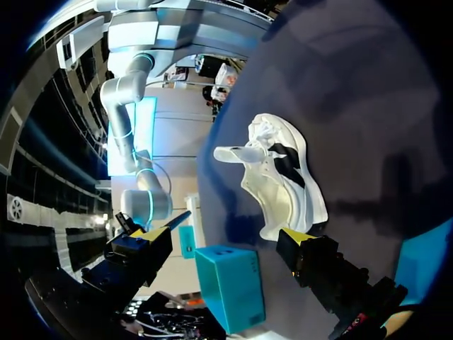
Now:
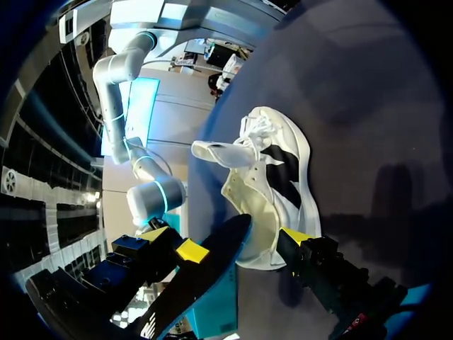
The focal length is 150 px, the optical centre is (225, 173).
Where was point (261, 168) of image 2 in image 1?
[270, 161]
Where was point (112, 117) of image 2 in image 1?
[122, 134]
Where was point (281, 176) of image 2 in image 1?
[286, 166]
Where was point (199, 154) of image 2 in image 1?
[220, 157]
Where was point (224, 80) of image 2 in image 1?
[217, 90]
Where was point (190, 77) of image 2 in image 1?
[184, 91]
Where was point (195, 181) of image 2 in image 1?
[206, 190]
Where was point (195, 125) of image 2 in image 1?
[196, 137]
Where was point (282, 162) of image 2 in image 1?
[285, 155]
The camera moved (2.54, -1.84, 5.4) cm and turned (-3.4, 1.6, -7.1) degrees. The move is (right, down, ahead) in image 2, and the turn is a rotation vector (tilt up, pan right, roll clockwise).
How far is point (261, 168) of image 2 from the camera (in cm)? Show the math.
Match in image 1: (270, 161)
Lens distortion: small
Corrected for the turn = (270, 161) rotated by (3.4, -1.6, 7.1) degrees = (267, 158)
Parallax in y = 158 - 168 = -10 px
Pixels from centre = 158 - 173 = -15 px
Depth = (focal length * move down - pixels from centre * move ahead) / parallax = (150 * (-1.84) - (-15) * 5.4) / (-10) = (-276 - (-81)) / (-10) = -195 / (-10) = 19.5 cm
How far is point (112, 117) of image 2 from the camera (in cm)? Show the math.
Match in image 1: (122, 134)
Lens distortion: too large to triangulate
Depth by eye: about 40.0 cm
